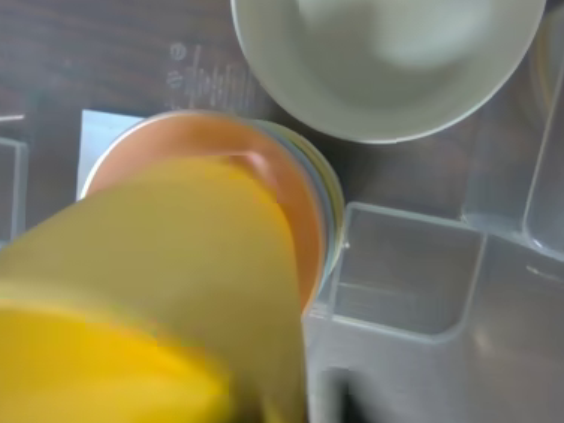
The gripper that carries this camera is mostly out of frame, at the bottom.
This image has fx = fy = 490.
To get the tool pointing straight at the white bowl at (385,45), which way do I go and by how much? Tell me briefly.
41 mm right and 56 mm up, then it's aligned.
Estimate the distance from the fingertips to the container at (488,299). Tell me briefly.
It's 201 mm.
Please estimate how far the white bowl lies ahead of the gripper tips along its pointing axis. Tell me briefly.
176 mm ahead.
